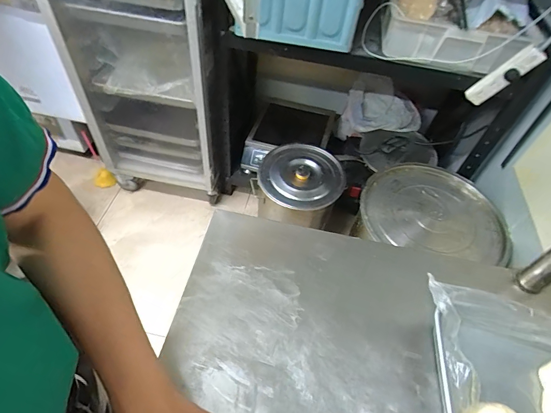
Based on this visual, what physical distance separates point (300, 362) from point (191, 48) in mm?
1002

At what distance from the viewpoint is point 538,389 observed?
458 mm

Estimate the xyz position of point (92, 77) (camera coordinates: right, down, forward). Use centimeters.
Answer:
(-65.9, -46.6, 125.6)

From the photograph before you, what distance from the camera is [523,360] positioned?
0.478m

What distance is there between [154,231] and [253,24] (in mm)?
1234

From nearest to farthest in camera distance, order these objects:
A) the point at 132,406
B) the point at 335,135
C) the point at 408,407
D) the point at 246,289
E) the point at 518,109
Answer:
1. the point at 132,406
2. the point at 408,407
3. the point at 246,289
4. the point at 518,109
5. the point at 335,135

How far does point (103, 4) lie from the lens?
1.063 m

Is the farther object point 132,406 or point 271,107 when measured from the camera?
point 271,107

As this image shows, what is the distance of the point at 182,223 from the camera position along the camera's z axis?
1.607 meters

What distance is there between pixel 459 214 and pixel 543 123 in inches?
13.71

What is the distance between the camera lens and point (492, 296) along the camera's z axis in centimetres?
46.6

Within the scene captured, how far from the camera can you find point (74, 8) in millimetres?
1112

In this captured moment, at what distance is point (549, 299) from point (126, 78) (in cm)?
134.2

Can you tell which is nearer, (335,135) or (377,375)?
(377,375)

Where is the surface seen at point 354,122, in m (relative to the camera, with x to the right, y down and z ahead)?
(0.366, -0.385, 1.600)

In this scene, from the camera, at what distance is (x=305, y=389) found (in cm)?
43.1

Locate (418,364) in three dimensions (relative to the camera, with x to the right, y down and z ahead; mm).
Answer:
(189, 209, 461)

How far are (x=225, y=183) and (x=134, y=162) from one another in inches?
16.09

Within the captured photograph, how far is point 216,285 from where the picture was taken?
50.9 cm

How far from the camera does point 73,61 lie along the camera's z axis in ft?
4.017

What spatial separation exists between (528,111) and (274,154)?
32.10 inches

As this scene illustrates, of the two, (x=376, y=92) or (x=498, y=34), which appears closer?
(x=498, y=34)

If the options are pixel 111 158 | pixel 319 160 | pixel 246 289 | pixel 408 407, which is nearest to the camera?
pixel 408 407
